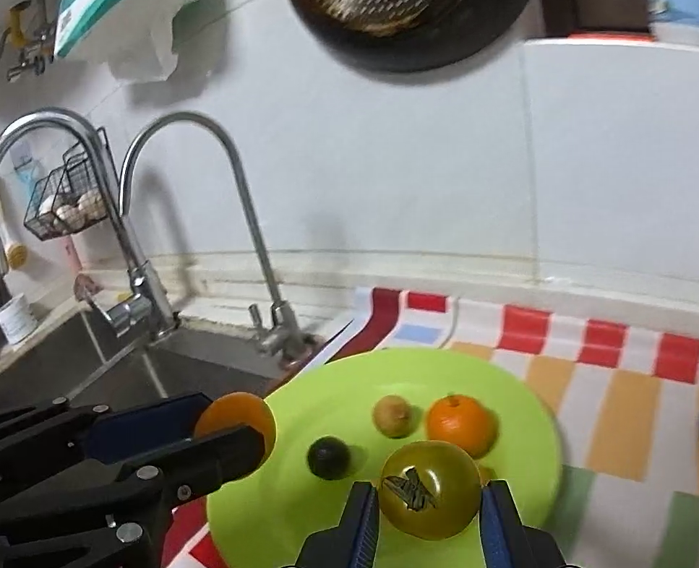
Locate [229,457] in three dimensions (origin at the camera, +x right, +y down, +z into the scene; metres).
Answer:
(-0.044, 0.059, 0.145)

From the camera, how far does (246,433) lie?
0.499ft

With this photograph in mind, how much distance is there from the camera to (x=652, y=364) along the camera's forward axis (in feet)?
0.932

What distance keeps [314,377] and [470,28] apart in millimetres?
292

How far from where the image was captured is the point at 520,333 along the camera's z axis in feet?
1.172

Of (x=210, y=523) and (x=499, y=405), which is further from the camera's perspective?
(x=499, y=405)

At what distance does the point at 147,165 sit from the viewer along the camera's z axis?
62.9cm

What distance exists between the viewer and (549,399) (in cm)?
28.4

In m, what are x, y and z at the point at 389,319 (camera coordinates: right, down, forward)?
(0.039, 0.034, 0.436)

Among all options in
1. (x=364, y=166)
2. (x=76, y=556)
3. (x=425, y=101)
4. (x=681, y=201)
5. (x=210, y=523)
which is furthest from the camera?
(x=364, y=166)

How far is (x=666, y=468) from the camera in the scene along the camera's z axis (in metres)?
0.199

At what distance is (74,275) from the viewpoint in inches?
38.78

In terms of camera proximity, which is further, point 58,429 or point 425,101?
point 425,101

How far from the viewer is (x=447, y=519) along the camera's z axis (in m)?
0.101

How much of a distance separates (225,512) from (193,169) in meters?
0.462

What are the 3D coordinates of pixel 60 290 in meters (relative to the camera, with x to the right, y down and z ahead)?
(-0.727, -0.024, 0.949)

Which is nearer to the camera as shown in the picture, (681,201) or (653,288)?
(681,201)

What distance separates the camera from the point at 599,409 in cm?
26.2

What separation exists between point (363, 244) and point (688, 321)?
12.46 inches

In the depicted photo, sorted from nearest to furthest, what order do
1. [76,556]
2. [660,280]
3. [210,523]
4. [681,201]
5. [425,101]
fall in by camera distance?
[76,556], [210,523], [681,201], [660,280], [425,101]

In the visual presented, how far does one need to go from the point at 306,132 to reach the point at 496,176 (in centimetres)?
19.8

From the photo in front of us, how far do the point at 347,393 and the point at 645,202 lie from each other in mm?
272

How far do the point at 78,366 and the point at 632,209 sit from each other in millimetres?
782
